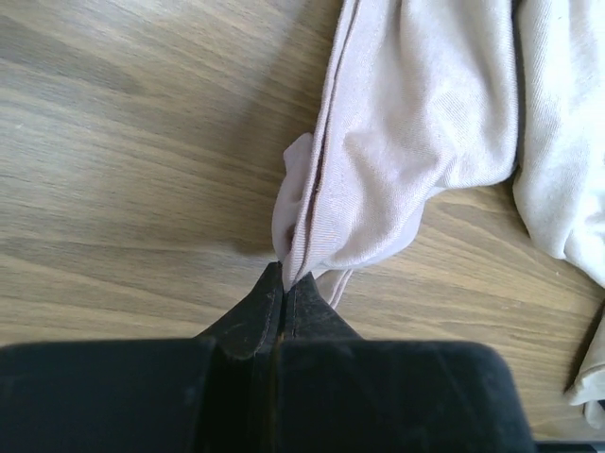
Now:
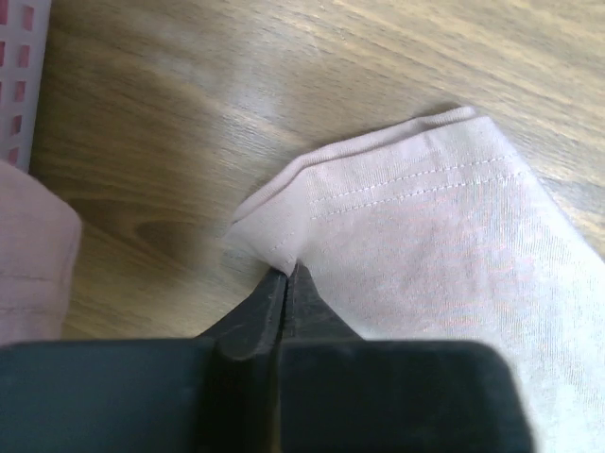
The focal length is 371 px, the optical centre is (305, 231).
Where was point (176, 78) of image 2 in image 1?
out of view
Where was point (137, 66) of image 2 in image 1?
out of view
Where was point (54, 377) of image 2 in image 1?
on the gripper
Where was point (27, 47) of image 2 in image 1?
out of view
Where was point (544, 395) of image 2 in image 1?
out of view
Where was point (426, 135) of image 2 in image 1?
out of view
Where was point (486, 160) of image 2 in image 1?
out of view
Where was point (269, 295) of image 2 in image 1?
on the gripper
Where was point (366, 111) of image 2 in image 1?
out of view
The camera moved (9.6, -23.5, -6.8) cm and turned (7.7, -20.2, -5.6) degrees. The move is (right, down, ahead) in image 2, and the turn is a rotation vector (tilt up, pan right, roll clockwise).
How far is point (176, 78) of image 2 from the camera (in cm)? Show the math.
In image 1: out of view, so can't triangulate
Depth by eye: about 12.8 cm
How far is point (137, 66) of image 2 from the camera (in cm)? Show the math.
In image 1: out of view, so can't triangulate
Depth by eye: about 12.7 cm
